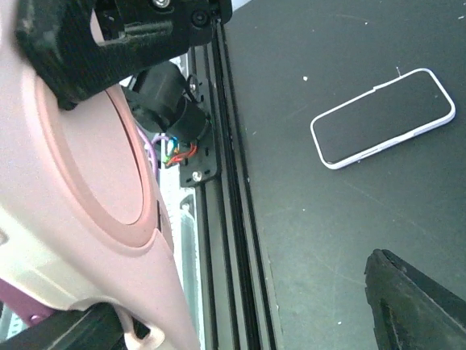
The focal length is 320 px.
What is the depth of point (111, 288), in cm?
6.6
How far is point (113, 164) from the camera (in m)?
0.083
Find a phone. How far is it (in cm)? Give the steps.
Position in the image: (409, 106)
Endpoints: (315, 145), (445, 90)
Apparent span = √((445 − 315)² + (145 − 90)²) = 141 px
Physical span ≈ 15.4 cm
Distance = focal length × physical span ÷ apparent span = 320 × 15.4 ÷ 141 = 35.0 cm
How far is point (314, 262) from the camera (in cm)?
34.7
